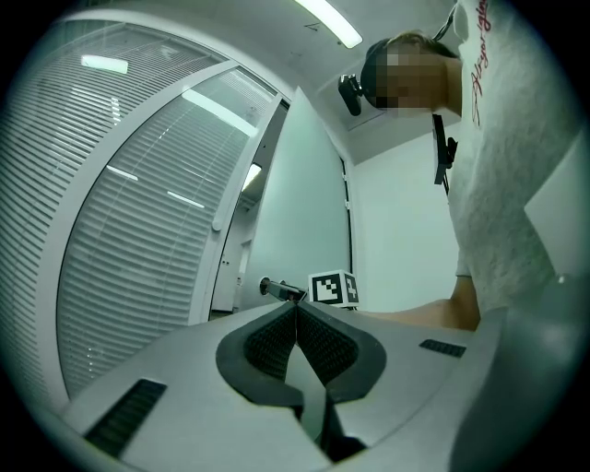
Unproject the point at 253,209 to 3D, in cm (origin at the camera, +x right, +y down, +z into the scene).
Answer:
(-131.8, -78.8, 428.0)

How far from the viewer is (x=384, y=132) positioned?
1.584 m

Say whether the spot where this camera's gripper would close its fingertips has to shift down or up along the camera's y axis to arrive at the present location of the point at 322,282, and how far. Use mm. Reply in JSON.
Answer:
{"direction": "down", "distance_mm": 33}

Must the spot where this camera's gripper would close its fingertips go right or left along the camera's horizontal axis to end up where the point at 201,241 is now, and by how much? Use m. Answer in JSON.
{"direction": "left", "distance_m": 0.278}

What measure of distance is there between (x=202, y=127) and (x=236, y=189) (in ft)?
0.993

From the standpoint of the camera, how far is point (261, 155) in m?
2.835

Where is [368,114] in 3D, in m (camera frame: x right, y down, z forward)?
(1.246, -2.055, 1.779)

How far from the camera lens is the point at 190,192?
357 mm

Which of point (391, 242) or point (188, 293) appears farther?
point (391, 242)

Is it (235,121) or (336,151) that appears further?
(336,151)

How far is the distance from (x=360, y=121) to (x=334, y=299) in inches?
114.12

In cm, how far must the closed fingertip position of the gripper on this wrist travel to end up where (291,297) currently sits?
17.0

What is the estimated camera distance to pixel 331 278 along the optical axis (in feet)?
0.775

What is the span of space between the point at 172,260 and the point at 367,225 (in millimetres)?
1360

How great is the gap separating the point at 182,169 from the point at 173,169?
0.029m

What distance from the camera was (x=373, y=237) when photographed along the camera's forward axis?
112.6 centimetres

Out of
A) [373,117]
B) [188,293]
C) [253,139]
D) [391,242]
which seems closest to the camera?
[188,293]

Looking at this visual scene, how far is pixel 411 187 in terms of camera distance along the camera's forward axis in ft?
3.244

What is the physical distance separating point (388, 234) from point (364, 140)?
66.52 inches

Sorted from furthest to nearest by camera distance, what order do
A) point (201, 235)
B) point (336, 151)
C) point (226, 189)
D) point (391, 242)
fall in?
point (336, 151)
point (391, 242)
point (226, 189)
point (201, 235)

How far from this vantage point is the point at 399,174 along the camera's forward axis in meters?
1.106

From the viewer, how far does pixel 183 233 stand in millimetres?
328

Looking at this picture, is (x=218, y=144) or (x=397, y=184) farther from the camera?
(x=397, y=184)

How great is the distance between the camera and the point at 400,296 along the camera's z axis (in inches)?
32.04

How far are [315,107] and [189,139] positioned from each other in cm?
151.3

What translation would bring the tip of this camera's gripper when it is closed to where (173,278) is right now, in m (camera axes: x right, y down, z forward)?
(-0.324, 0.062, 0.174)
